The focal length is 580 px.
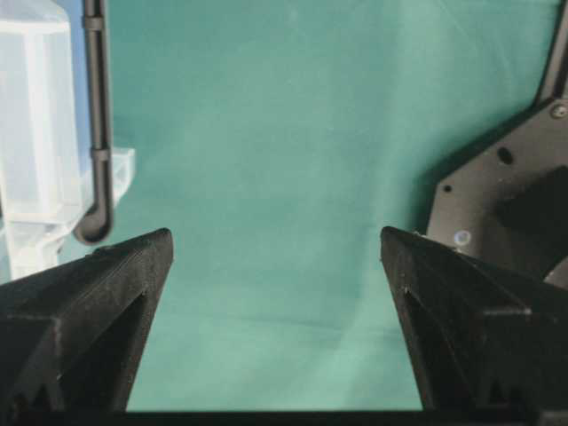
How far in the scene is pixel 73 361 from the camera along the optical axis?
99 mm

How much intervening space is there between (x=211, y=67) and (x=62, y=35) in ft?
0.542

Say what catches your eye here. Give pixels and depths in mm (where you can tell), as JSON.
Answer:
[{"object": "black cable", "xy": [97, 134]}, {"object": "base plate", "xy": [506, 195], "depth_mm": 361}]

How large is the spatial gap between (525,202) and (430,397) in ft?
0.901

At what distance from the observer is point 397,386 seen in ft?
1.499

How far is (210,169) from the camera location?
0.386m

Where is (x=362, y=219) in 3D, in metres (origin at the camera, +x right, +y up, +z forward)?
(0.057, 0.001, 0.399)

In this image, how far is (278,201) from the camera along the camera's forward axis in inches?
15.53

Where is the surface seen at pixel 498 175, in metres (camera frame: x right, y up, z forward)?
(0.134, 0.028, 0.356)

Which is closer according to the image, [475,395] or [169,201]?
[475,395]

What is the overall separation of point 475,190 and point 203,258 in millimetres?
190

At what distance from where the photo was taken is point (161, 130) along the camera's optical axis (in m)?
0.374

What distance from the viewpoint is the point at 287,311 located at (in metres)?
0.430

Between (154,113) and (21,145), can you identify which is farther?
(154,113)

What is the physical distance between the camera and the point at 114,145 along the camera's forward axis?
0.378 m

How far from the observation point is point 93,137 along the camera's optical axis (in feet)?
0.869

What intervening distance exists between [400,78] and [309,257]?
0.138 m

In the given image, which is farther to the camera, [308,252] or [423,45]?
[308,252]
